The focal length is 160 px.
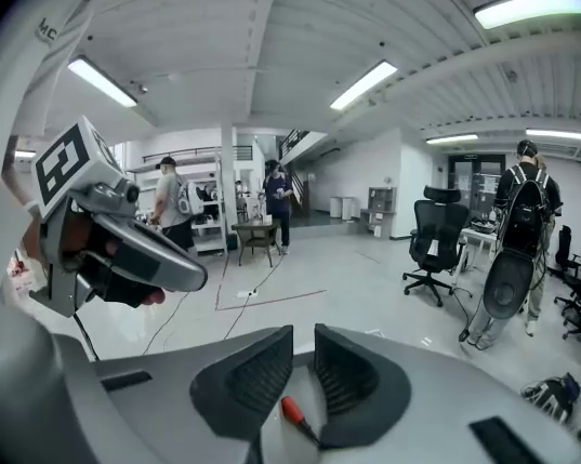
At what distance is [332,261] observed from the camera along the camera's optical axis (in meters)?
2.468

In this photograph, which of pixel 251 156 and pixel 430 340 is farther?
pixel 251 156

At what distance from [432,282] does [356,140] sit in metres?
4.191

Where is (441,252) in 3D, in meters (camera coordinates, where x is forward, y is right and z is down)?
(1.167, 1.415, 0.167)

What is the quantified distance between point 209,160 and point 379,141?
378.9 centimetres

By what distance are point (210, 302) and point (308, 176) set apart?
19.833 ft

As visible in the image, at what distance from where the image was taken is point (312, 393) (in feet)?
0.807

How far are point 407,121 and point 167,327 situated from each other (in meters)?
5.071

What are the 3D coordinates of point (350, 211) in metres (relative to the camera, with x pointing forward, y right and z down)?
(4.586, 1.726, -0.618)

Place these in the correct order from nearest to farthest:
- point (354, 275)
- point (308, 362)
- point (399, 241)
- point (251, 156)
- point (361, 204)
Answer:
point (308, 362) → point (354, 275) → point (399, 241) → point (361, 204) → point (251, 156)

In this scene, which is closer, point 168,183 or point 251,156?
point 168,183

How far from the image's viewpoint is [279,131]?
19.816 feet

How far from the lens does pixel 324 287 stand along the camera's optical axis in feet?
5.834

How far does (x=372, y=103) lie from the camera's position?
1.907 metres

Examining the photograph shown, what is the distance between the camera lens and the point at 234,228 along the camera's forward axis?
2230 mm

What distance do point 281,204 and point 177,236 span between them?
5.328 feet

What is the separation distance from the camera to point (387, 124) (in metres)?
3.008

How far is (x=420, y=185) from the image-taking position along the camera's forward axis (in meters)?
3.254

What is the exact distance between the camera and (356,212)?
178.55 inches

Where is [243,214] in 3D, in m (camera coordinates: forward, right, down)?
(3.998, -1.146, -0.431)

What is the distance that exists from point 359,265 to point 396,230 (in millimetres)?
1865

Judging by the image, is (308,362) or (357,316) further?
(357,316)

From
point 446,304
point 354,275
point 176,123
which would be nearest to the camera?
point 446,304
